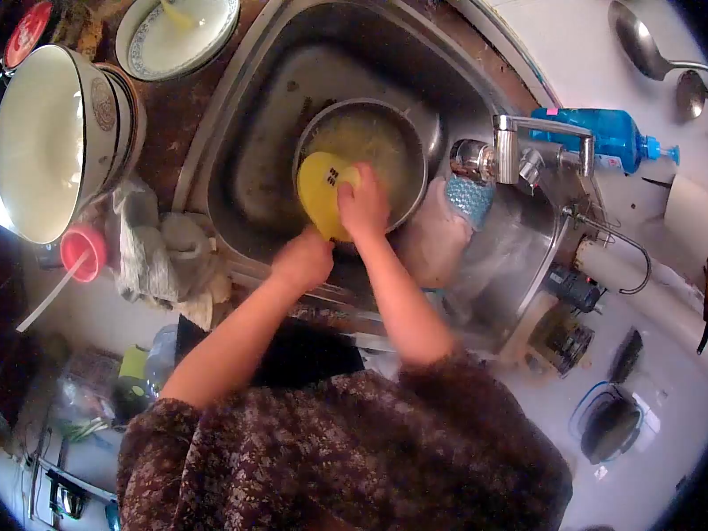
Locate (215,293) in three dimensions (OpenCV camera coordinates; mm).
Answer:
(-163, 34, 293)

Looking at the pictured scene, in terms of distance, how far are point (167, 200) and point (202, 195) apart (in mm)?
42

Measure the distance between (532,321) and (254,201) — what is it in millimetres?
709

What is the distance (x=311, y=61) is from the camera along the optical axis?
0.377m

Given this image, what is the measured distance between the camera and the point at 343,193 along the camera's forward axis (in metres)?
0.371

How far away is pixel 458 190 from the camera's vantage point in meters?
0.416

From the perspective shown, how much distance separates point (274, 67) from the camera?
13.97 inches

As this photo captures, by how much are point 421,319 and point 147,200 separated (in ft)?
1.158

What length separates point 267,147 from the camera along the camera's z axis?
1.363 feet

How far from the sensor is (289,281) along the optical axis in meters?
0.288

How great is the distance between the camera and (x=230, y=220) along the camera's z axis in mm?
424

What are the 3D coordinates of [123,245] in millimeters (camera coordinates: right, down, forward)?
(-235, -17, 204)

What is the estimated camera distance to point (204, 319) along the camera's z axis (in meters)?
0.288

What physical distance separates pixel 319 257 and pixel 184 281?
0.537ft

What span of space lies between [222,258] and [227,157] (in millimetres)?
194

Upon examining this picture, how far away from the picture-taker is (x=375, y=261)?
36.0cm

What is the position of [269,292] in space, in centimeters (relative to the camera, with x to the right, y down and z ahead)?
(-8.8, 2.9, 27.4)

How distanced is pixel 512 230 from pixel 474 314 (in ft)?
0.749
